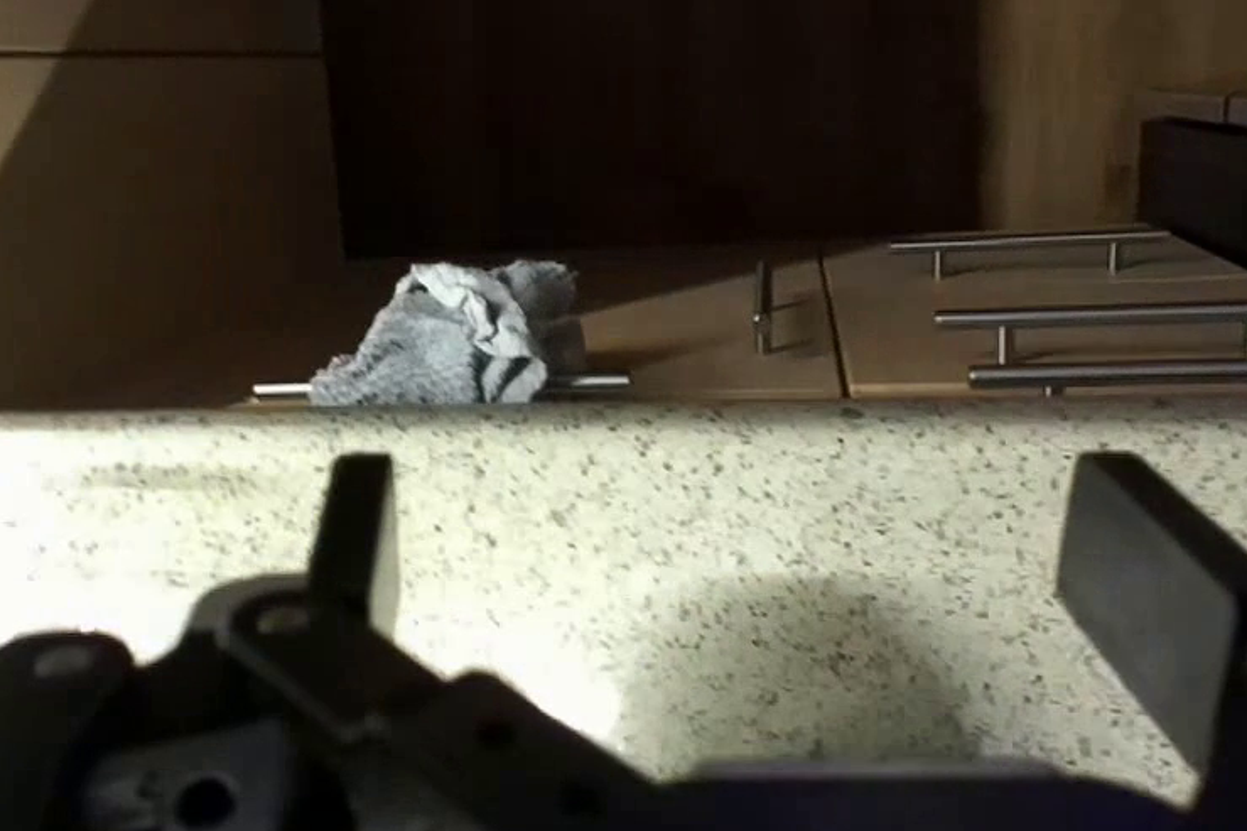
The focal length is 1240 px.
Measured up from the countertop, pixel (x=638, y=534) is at 0 cm.
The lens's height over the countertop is 52 cm.
